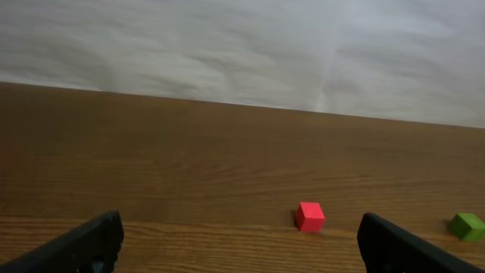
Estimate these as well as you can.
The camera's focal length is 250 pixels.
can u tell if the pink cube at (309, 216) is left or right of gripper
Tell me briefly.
The pink cube at (309, 216) lies to the gripper's right.
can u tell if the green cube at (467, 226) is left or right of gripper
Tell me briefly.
The green cube at (467, 226) lies to the gripper's right.
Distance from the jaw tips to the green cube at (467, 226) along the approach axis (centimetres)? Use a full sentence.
Projected onto the approach axis, the distance from the fingertips to the green cube at (467, 226) comes to 19.0 cm.
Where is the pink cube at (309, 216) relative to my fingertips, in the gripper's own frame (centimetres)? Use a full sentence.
It's 7.9 cm to the right, 14.9 cm down and 16.2 cm forward.
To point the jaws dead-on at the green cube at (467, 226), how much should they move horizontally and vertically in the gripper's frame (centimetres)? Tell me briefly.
It's 29.9 cm to the right and 18.1 cm down.
